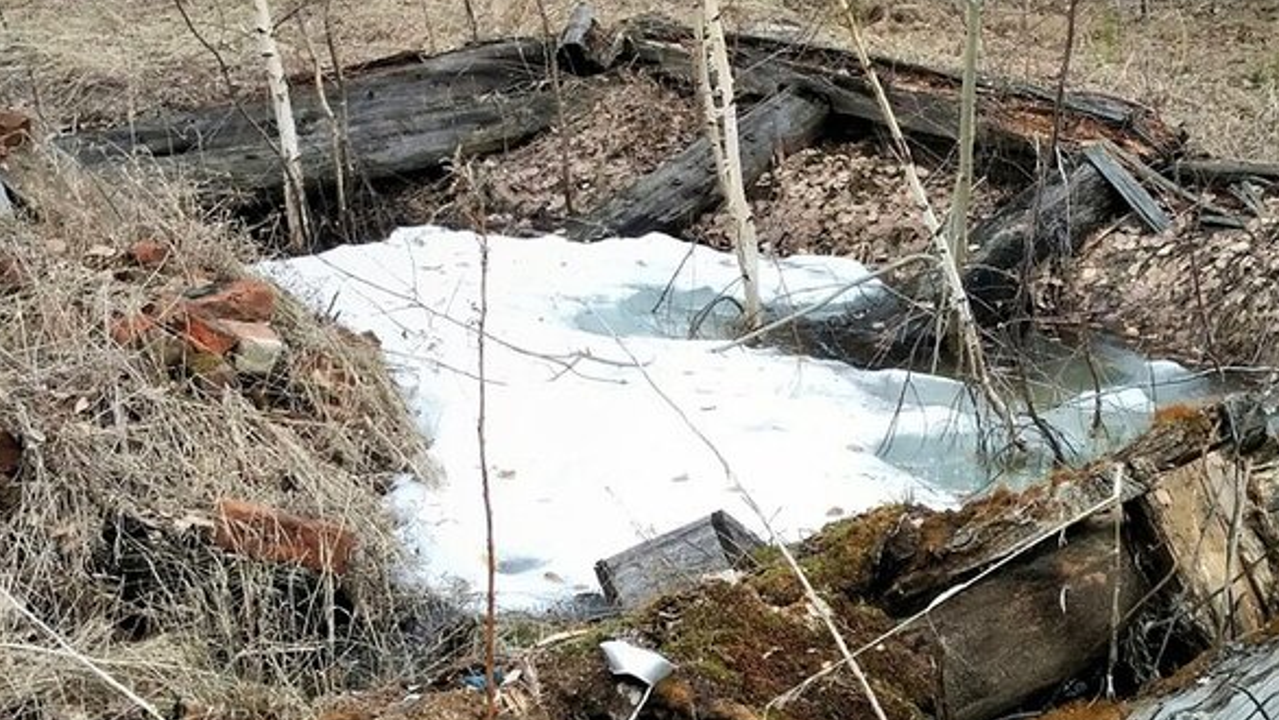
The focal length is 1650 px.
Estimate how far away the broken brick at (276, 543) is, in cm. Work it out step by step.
Edge pixels: (213, 522), (357, 554)
True size ≈ 38.1 cm
Size in the image = √((357 - 213)² + (554 - 522)²) = 148 px
Depth = focal length · true size / size in the image = 1650 · 38.1 / 148 = 424.8 cm
